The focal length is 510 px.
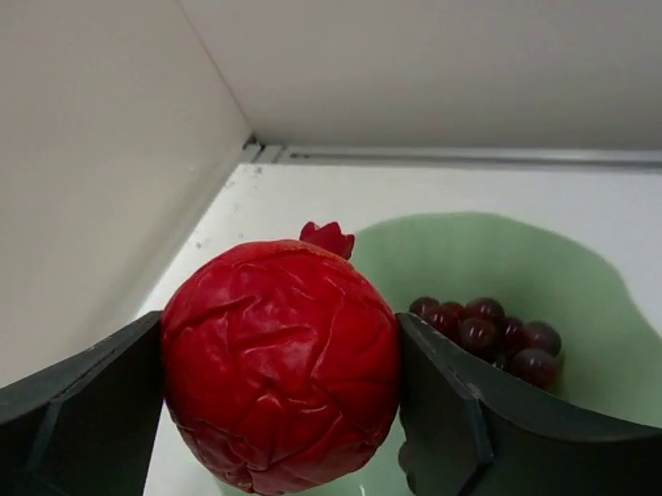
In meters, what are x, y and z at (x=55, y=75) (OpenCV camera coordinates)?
(-0.216, -0.136, 0.393)

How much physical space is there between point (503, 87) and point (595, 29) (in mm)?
76

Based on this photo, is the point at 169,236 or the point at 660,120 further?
the point at 169,236

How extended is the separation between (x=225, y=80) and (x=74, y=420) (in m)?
0.515

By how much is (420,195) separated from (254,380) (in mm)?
335

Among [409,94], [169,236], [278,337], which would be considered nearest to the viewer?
[278,337]

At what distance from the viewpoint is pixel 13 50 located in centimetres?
36.4

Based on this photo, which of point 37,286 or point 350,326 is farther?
point 37,286

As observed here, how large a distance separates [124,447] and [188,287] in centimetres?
4.0

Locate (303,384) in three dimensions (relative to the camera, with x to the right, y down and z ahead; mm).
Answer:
(-6, 29, 109)

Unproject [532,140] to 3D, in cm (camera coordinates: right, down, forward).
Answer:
(16.9, -9.0, 44.6)

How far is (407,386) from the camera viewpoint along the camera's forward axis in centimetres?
13.0

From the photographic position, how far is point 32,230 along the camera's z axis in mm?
391

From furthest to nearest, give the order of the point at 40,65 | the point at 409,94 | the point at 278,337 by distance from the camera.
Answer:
the point at 409,94 → the point at 40,65 → the point at 278,337

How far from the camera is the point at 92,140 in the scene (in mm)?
428

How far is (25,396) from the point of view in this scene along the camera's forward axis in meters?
0.082

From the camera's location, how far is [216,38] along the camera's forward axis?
50.8cm

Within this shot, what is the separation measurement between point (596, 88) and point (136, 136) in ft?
1.251

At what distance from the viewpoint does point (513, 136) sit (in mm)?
451

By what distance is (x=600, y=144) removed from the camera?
1.381 feet

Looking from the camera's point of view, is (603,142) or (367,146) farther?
(367,146)

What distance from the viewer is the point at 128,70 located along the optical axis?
1.471ft

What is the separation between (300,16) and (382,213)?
7.41 inches
